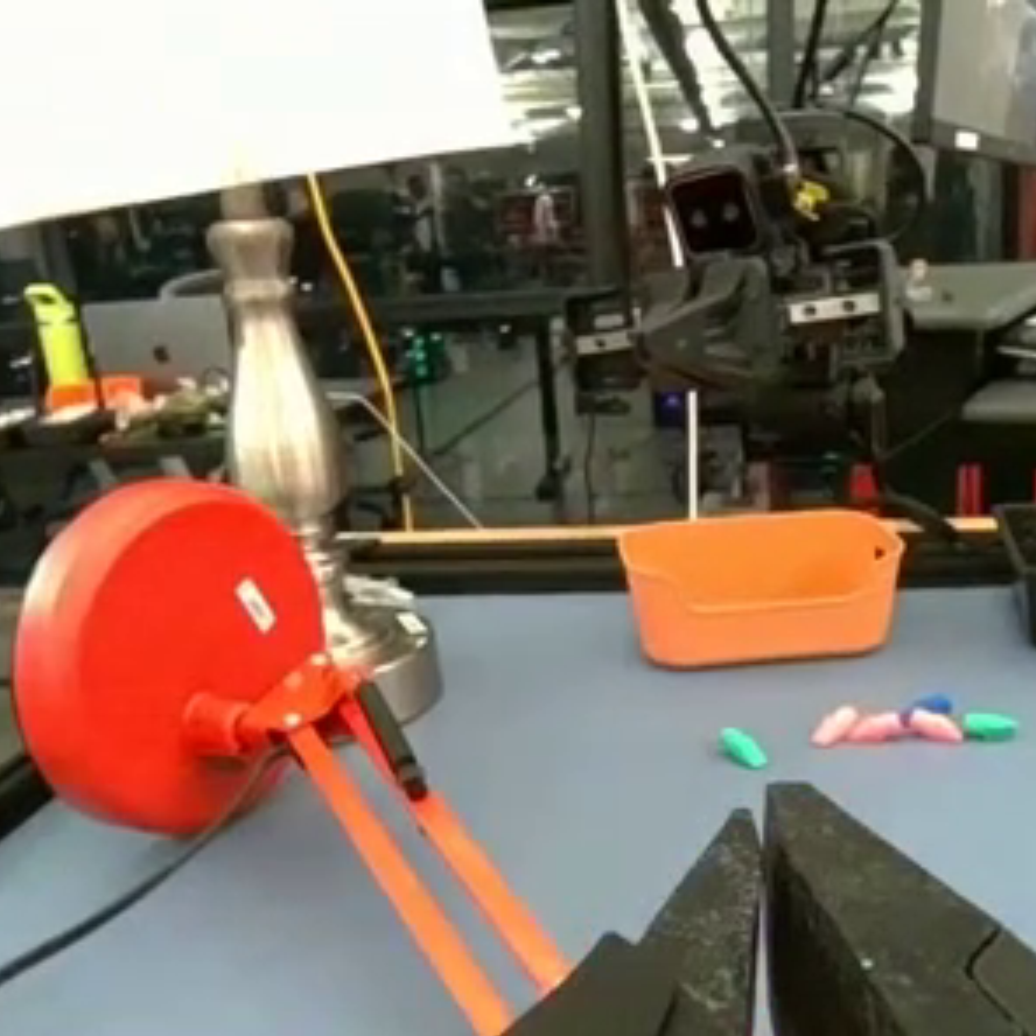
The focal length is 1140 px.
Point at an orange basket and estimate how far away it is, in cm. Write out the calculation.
Position in the image: (796, 610)
Endpoints: (631, 598), (893, 577)
Size in the image = √((893 - 631)² + (598 - 577)²) = 263 px
Physical size ≈ 14.3 cm
Distance from the camera = focal length × physical size / size in the image = 1140 × 14.3 / 263 = 62.0 cm
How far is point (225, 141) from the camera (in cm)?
40.4
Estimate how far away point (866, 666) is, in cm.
61.7
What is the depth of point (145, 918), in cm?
42.8
